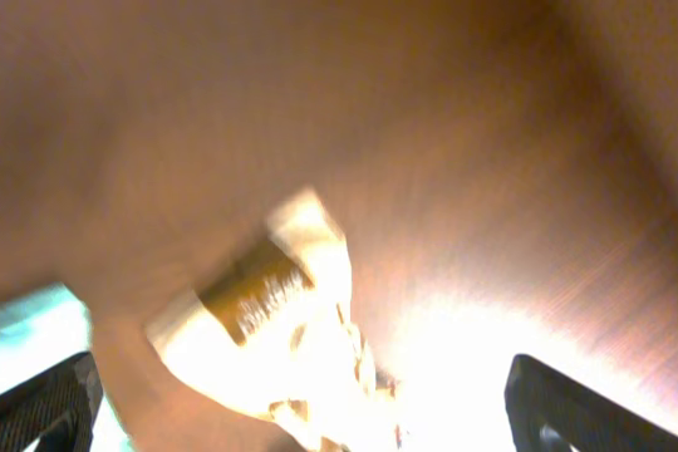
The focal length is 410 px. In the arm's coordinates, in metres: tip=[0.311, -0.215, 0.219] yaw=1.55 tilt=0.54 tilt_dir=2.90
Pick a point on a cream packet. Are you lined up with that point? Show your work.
Cream packet: at (271, 315)
Going straight down, the gripper lands at: (270, 302)
Offset right in the image ≈ 0.001 m
Offset up in the image ≈ -0.009 m
Image right, in the arm's axes = (cos(yaw), sin(yaw)) = (cos(1.55), sin(1.55)) = (0.021, 1.000)
Image up, in the arm's axes = (-sin(yaw), cos(yaw)) = (-1.000, 0.021)
Move = offset right × image right + offset up × image up = 0.001 × (0.021, 1.000) + (-0.009) × (-1.000, 0.021) = (0.009, 0.001) m
New position = tip + move = (0.311, -0.215) + (0.009, 0.001) = (0.320, -0.214) m
Distance to move = √(0.009² + 0.001²) = 0.009 m
Lined up (within 0.02 m)? 0.009 < 0.02, so yes
